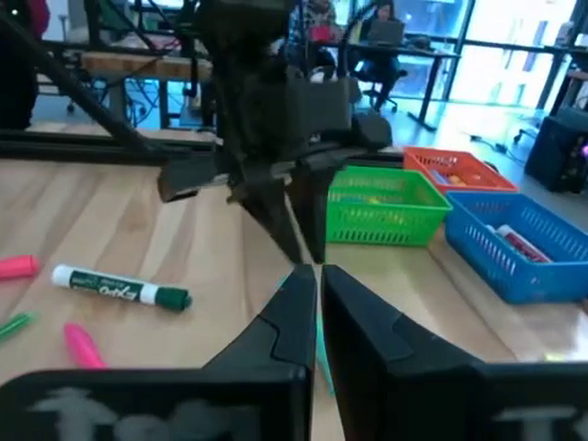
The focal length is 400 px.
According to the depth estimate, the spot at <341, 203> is 422 mm from the camera.
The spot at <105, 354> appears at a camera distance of 283 mm.
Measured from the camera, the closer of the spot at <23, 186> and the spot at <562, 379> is the spot at <562, 379>.
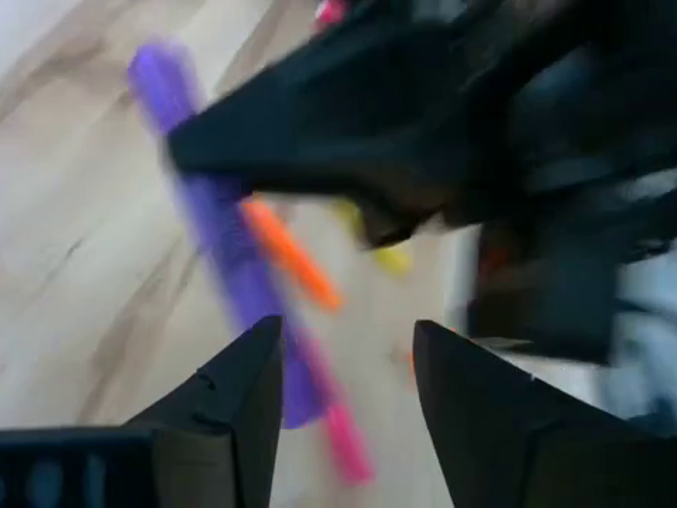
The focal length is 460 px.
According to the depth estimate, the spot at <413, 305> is 345 mm from the camera.
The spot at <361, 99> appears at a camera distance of 118 mm.
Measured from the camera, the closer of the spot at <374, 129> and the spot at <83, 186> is the spot at <374, 129>.
